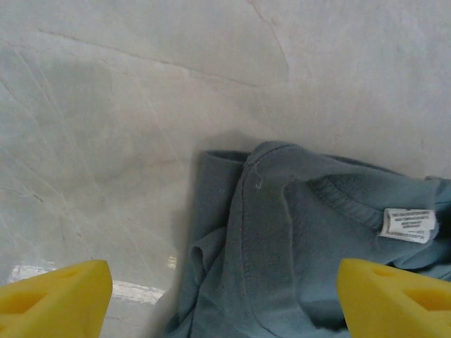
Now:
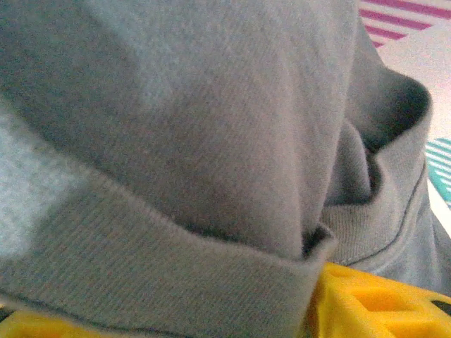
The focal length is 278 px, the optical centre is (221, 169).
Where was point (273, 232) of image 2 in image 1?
out of view
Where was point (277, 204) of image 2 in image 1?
out of view
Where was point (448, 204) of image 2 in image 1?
out of view
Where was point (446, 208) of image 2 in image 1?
out of view
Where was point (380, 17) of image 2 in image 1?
out of view
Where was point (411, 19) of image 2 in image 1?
out of view
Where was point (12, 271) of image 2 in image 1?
out of view
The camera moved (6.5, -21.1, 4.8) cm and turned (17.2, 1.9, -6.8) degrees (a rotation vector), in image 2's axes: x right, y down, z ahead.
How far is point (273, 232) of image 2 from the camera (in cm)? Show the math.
Same point in image 1: out of view, so can't triangulate
Estimated depth ≈ 6.5 cm
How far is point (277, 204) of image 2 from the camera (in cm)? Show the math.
Same point in image 1: out of view, so can't triangulate
Estimated depth ≈ 6.7 cm
